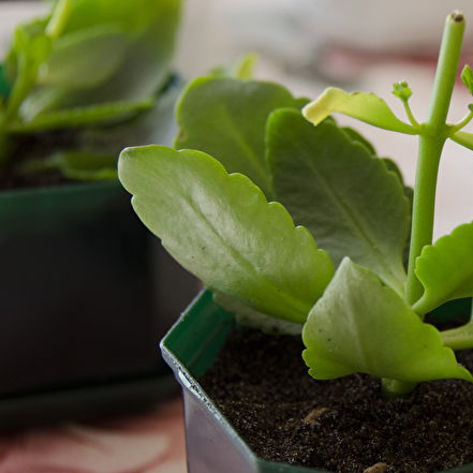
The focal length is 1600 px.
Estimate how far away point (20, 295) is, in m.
0.45
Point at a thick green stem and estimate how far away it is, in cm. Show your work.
Pixel: (430, 170)
Opposite edges: (392, 398), (456, 15)
Size in pixels = sqrt((456 - 392)**2 + (398 - 15)**2) = 388 px
Physical size ~ 8.3 cm
Depth = focal length * physical size / size in pixels = 1600 * 8.3 / 388 = 34.2 cm
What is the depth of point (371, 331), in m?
0.33
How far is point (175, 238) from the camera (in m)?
0.35
